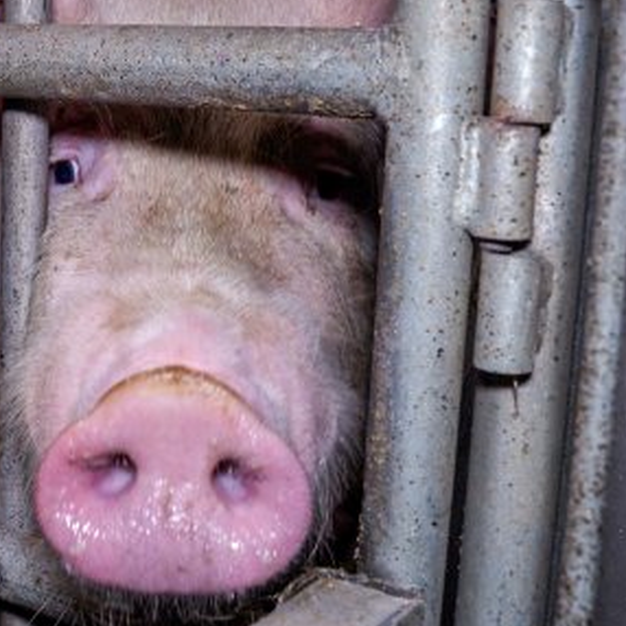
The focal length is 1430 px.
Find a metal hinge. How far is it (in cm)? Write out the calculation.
Position in the image: (513, 180)
Edges: (495, 373), (526, 1)
Apparent span = √((526 - 495)² + (373 - 1)²) = 373 px
Actual span ≈ 16.8 cm
Depth = focal length · actual span / apparent span = 1430 · 16.8 / 373 = 64.4 cm
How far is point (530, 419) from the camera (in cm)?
66.5
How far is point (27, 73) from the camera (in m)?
0.725
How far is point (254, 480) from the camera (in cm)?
78.8
